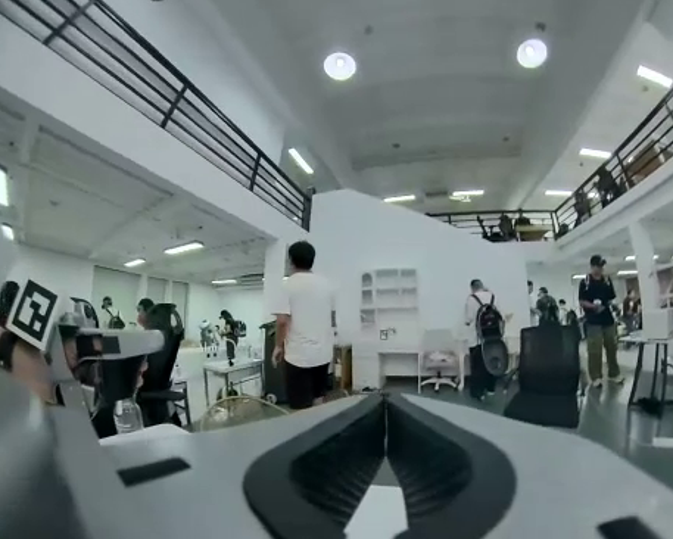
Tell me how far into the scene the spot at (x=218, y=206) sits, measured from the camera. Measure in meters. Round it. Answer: Close to 2.69 meters.
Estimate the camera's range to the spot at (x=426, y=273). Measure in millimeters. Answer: 3531 millimeters or so.
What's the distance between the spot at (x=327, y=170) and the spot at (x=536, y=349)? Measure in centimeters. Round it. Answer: About 636 centimeters apart.
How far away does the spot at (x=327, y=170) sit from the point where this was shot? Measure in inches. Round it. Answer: Somewhere near 244 inches.
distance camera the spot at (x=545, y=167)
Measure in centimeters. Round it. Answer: Maybe 409 centimeters.
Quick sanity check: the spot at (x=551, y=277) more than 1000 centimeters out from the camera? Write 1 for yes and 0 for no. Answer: 0
